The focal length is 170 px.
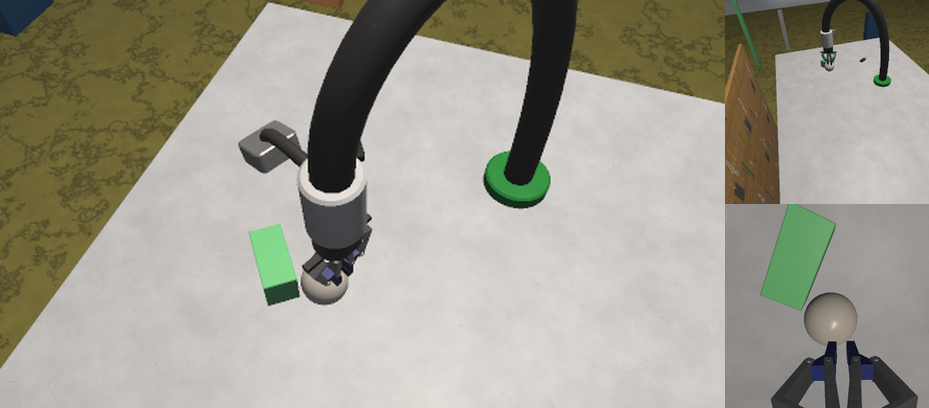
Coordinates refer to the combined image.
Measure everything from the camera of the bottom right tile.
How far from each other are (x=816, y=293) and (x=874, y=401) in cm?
18.6

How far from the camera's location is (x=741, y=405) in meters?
0.25

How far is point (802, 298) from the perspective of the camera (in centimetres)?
15.3

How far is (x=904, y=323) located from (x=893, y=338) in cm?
2.5

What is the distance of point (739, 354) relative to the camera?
22.6cm

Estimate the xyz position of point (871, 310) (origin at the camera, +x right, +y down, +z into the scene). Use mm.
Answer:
(56, 5, 204)

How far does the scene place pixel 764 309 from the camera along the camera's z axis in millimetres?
206

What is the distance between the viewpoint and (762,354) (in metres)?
0.23

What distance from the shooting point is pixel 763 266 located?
0.625 ft

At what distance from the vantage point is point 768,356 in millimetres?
227

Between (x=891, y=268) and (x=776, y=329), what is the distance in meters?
0.16

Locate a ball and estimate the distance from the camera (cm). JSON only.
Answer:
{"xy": [830, 318], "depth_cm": 15.0}

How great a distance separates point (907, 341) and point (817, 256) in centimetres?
16.4

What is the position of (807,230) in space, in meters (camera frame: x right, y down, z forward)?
(-0.016, -0.061, 0.136)

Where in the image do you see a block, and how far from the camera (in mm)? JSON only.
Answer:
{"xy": [797, 256], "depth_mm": 142}

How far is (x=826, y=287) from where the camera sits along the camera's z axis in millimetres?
197
